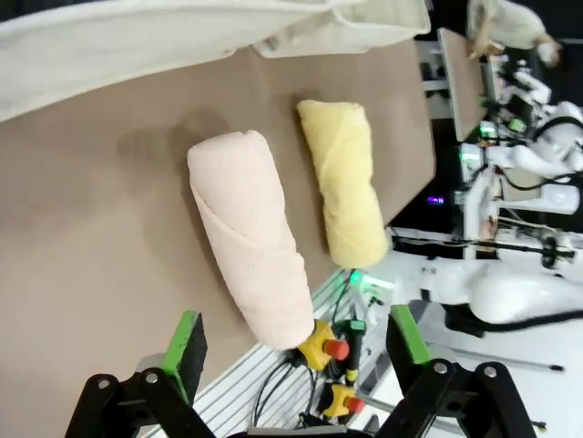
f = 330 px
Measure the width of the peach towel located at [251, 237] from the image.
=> The peach towel located at [251, 237]: about 7.1cm.
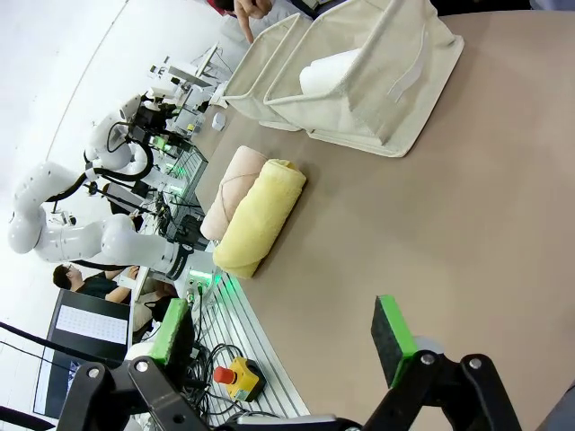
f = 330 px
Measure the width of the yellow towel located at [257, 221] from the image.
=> The yellow towel located at [257, 221]: about 8.7cm.
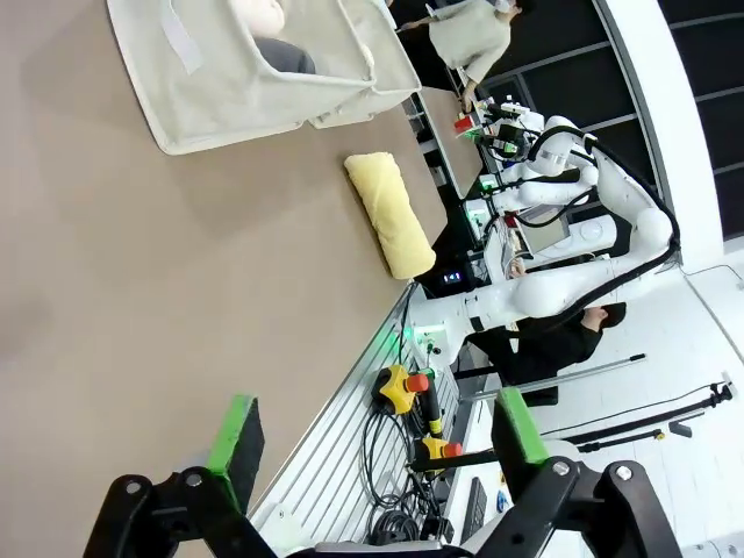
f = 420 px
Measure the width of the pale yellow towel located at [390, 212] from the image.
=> The pale yellow towel located at [390, 212]: about 7.3cm.
